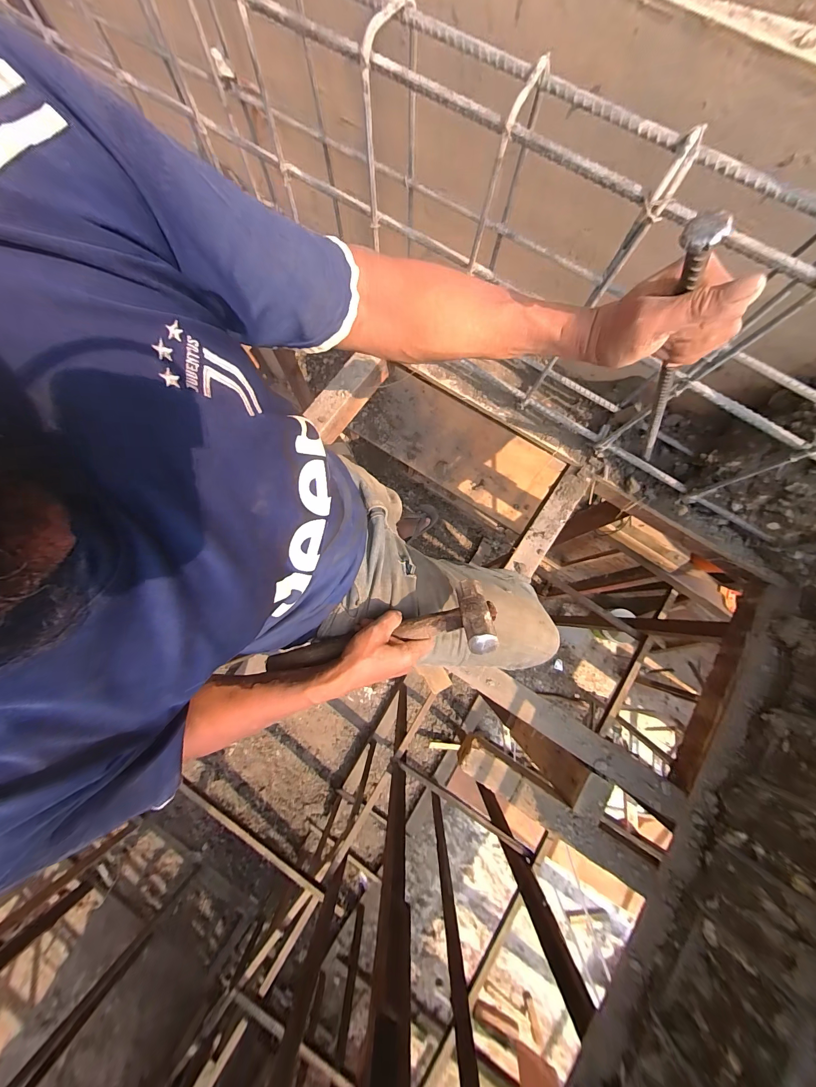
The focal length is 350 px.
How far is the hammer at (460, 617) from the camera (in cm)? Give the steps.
Edges: (266, 661), (497, 640)
Actual size across the line of sight ≈ 30.5 cm
Size in pixels = √((497 - 266)² + (661 - 640)²) = 232 px
Distance = focal length × actual size / size in pixels = 350 × 30.5 / 232 = 46.0 cm
